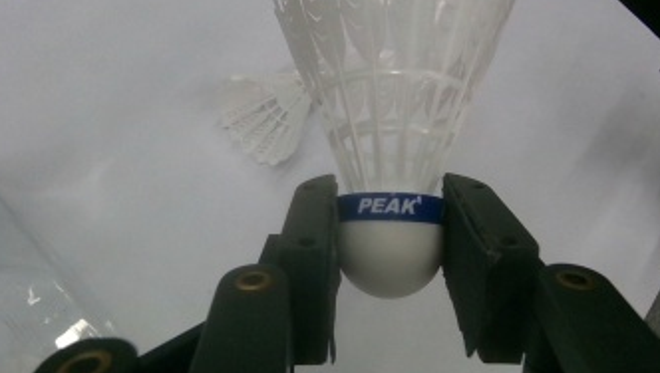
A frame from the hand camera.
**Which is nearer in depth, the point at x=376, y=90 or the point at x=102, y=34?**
The point at x=376, y=90.

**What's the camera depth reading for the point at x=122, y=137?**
28.7 cm.

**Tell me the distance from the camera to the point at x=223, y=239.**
28.2 cm.

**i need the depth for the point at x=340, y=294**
28.9 cm.

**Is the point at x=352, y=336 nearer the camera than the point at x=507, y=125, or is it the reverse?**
The point at x=352, y=336.

